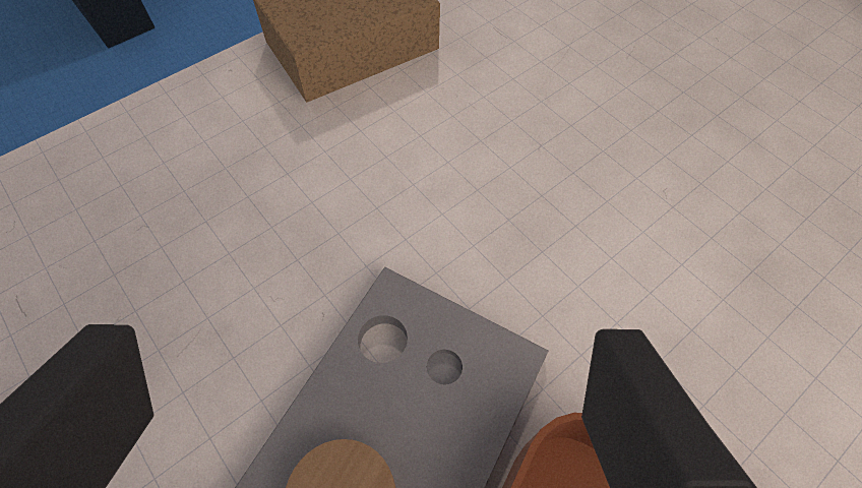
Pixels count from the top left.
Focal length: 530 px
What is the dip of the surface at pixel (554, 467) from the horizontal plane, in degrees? 0 deg
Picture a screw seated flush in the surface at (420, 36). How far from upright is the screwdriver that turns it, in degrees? 90 deg
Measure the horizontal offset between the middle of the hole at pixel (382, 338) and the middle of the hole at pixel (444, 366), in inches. 1 inch
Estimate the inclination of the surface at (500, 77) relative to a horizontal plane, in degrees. 0 deg
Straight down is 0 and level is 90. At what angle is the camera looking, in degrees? 30 deg
